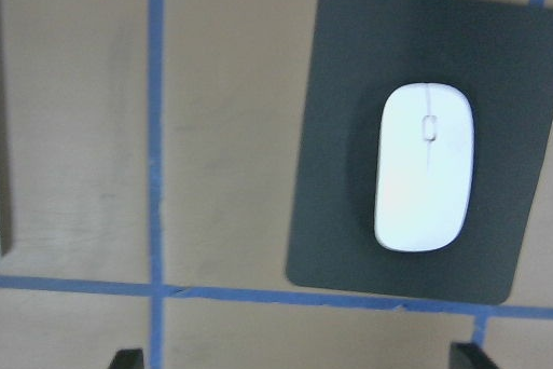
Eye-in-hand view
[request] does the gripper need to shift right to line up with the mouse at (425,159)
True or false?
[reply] true
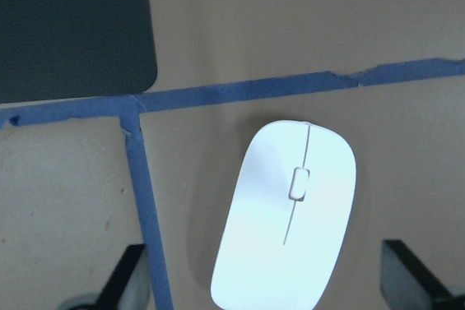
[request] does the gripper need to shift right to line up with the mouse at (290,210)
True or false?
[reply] true
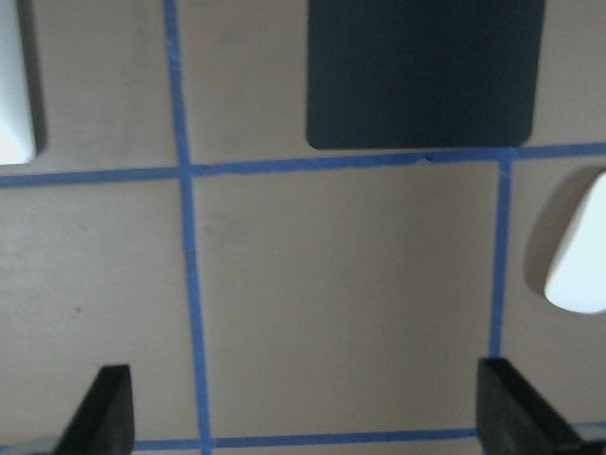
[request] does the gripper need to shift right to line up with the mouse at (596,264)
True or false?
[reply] true
